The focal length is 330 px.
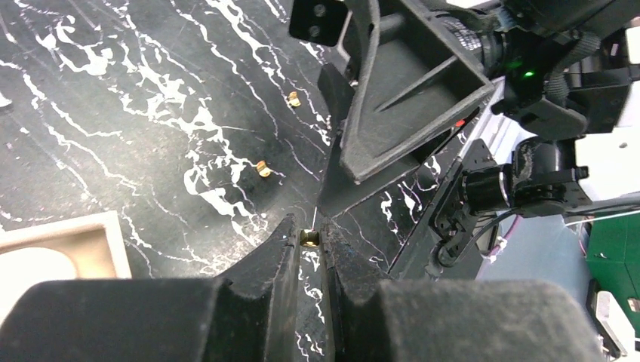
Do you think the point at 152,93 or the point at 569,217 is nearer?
the point at 152,93

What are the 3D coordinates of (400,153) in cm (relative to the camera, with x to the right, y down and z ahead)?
(3.8, -1.4, 14.4)

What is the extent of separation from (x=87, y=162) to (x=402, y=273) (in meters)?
0.32

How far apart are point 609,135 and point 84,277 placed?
451 mm

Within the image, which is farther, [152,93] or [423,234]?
[423,234]

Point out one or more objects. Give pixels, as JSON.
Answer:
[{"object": "tiny gold stud", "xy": [308, 238]}]

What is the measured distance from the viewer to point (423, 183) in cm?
42.4

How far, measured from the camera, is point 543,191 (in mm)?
361

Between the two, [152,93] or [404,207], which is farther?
[404,207]

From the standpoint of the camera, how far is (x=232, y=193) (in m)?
0.28

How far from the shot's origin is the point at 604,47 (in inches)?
8.94

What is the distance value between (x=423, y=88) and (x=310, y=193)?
18.0cm

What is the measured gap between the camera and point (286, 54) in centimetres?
33.8

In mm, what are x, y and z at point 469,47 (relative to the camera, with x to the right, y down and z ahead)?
(95, -84, 198)

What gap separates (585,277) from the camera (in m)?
0.67

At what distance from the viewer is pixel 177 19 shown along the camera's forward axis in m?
0.28

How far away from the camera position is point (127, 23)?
0.26 m

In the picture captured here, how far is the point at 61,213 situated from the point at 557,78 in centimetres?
34.7
